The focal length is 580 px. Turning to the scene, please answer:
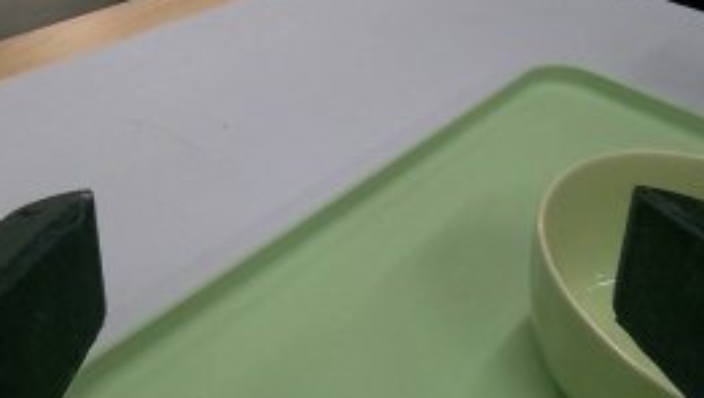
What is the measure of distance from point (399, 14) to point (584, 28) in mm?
145

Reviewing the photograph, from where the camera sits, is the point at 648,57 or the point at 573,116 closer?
the point at 573,116

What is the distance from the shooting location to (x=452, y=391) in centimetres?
22.0

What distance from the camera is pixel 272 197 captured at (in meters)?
0.29

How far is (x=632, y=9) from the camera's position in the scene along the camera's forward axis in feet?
1.67

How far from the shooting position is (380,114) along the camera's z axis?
0.35 metres

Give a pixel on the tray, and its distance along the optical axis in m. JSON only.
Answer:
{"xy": [374, 329], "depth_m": 0.236}

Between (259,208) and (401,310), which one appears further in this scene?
(259,208)

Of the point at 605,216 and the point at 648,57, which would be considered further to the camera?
the point at 648,57

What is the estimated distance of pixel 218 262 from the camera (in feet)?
0.83

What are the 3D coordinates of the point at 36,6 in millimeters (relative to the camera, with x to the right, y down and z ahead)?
(-902, -550, 1561)

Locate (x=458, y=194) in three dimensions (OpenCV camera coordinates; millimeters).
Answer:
(53, -2, 303)

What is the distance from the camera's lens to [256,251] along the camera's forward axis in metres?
0.25

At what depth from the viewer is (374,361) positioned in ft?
0.74

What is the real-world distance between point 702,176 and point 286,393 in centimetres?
17.8

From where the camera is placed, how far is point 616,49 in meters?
0.45

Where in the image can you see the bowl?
[592,302]

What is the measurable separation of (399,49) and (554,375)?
0.27m
